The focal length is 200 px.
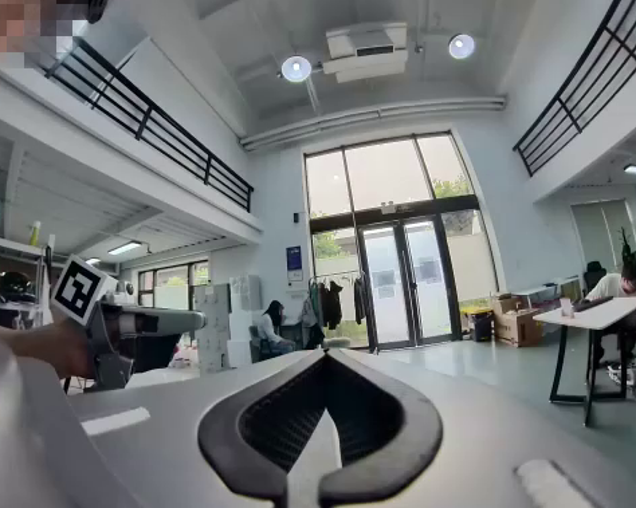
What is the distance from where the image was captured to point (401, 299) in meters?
3.410

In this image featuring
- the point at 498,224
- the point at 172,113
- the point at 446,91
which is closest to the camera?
the point at 172,113

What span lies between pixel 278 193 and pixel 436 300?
12.084 feet

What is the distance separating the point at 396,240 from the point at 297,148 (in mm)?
2908

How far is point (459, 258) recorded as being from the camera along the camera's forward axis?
3.234m

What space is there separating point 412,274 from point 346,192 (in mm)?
2041

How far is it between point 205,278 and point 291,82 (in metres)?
4.836

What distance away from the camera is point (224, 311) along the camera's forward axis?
133.82 inches

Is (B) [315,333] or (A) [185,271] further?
(A) [185,271]

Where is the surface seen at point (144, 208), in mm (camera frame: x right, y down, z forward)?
(-2437, -627, 2325)

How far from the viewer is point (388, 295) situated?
11.421 feet

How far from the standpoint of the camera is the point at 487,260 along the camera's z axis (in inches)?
120.49

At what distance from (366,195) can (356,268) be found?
1501 millimetres

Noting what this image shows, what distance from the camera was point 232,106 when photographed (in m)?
3.568

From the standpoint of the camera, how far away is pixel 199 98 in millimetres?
2763

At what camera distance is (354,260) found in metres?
3.686

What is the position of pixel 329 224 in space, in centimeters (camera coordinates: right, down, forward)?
(21.9, -57.1, 388.1)

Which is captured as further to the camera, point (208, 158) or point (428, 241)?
point (428, 241)

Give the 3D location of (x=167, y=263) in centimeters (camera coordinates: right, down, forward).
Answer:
(-402.1, 25.9, 473.4)

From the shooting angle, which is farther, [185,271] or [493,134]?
[185,271]

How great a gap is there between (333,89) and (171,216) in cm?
428.4

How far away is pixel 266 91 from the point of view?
381.2 centimetres

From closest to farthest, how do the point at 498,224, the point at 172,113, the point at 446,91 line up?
the point at 172,113 → the point at 498,224 → the point at 446,91
